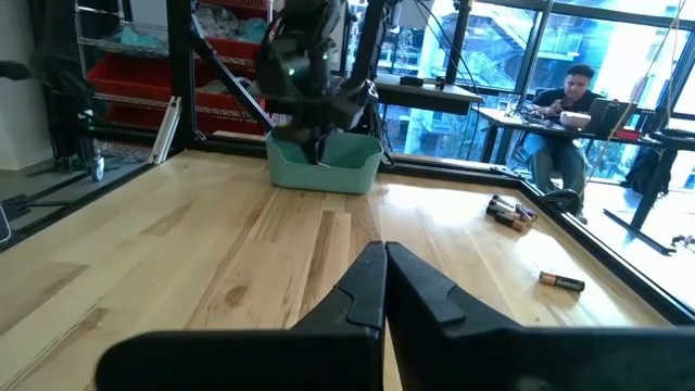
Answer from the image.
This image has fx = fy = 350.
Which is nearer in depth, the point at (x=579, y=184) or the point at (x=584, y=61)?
the point at (x=579, y=184)
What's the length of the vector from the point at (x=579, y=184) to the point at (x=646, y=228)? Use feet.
2.9 ft
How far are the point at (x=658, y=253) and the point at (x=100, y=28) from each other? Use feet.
14.0 ft
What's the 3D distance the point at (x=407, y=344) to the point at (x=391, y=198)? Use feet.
1.8 ft
